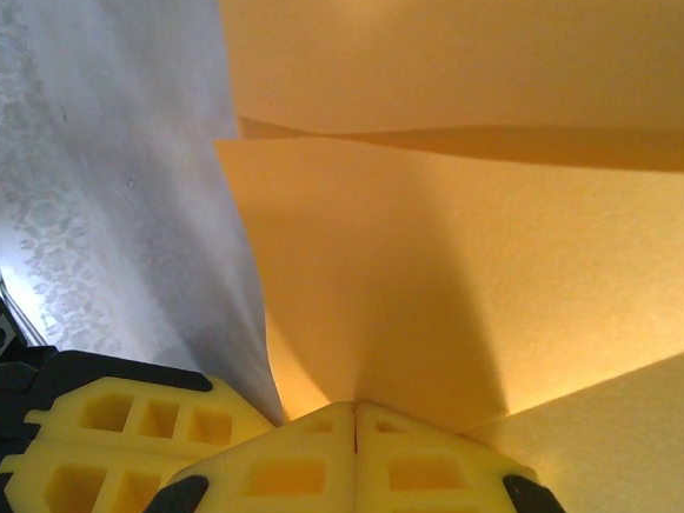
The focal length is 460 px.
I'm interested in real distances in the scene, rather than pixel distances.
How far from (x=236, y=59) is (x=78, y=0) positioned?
8.5cm

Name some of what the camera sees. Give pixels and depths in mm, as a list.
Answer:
- paper (480, 259): 63 mm

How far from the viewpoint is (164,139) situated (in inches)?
4.86

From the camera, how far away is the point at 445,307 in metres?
0.070

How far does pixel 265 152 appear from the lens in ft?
0.294

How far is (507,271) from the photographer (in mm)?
60

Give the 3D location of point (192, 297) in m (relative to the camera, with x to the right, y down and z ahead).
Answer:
(-0.045, 0.012, 0.141)

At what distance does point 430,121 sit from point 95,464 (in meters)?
0.095

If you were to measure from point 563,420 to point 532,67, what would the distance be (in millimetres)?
45

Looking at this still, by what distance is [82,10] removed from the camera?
0.450ft

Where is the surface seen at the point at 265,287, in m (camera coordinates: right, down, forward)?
(-0.017, 0.007, 0.105)

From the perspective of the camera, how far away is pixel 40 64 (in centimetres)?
18.3

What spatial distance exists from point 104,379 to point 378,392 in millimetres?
72

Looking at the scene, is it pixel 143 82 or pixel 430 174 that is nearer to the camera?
pixel 430 174

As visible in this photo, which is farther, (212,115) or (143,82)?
(143,82)

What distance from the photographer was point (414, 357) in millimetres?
77

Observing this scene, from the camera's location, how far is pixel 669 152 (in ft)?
0.145
